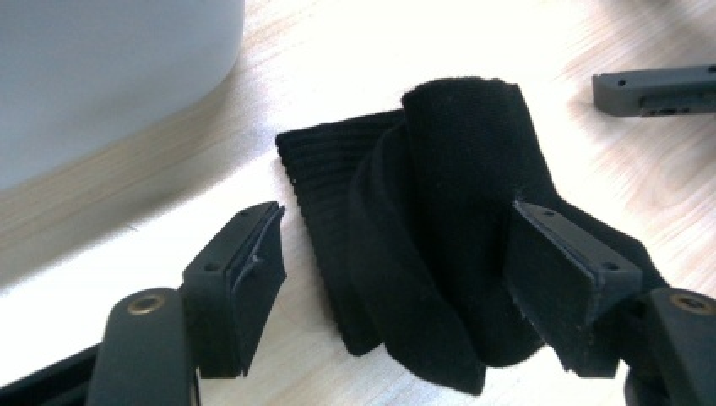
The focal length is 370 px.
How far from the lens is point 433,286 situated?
8.8 cm

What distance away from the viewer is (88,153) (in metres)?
0.113

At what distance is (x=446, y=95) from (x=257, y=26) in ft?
0.263

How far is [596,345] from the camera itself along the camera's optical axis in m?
0.064

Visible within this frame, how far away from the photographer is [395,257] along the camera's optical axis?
0.090 meters

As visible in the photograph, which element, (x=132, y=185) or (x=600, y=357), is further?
(x=132, y=185)

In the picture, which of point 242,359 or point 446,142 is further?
point 446,142

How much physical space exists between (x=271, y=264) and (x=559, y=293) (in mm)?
60

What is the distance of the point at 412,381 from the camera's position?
0.133 m

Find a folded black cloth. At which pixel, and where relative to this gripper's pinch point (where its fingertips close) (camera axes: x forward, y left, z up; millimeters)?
(439, 229), offset (-20, -11, 1)

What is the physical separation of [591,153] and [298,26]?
0.143m

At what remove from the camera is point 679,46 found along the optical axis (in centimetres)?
19.7

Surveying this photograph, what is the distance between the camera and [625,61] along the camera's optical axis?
0.604 ft

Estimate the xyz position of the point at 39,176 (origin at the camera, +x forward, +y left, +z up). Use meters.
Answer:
(0.109, 0.096, 0.008)

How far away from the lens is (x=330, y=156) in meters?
0.108

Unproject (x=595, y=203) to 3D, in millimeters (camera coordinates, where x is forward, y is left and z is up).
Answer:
(166, -108, 0)

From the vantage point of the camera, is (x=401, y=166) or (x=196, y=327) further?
(x=401, y=166)

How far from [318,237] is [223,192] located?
3.8 centimetres
